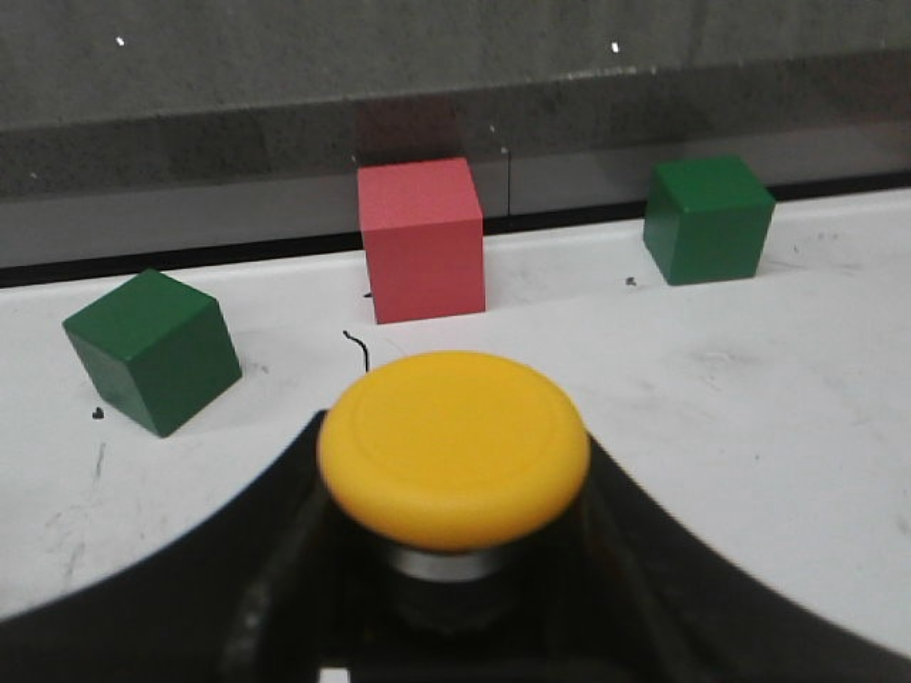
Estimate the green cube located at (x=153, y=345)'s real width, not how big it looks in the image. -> 67 millimeters
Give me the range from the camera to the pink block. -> 335 millimeters
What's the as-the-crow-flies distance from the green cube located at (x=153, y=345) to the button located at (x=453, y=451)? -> 240 millimeters
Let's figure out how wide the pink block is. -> 57 millimeters
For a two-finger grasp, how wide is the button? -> 37 millimeters
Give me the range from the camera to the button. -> 92 millimeters
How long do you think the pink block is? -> 83 millimeters
